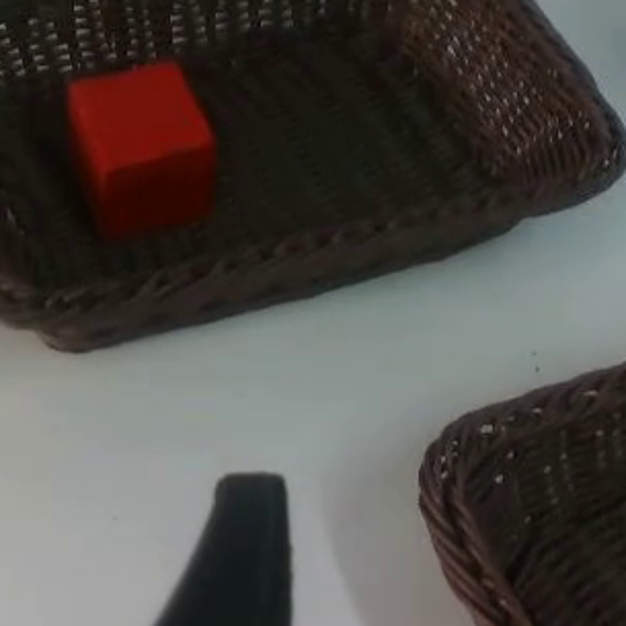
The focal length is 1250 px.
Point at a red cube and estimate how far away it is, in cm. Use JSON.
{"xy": [144, 144], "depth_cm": 51.2}
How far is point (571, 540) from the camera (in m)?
0.48
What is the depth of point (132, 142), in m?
0.51
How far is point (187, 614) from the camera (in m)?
0.09
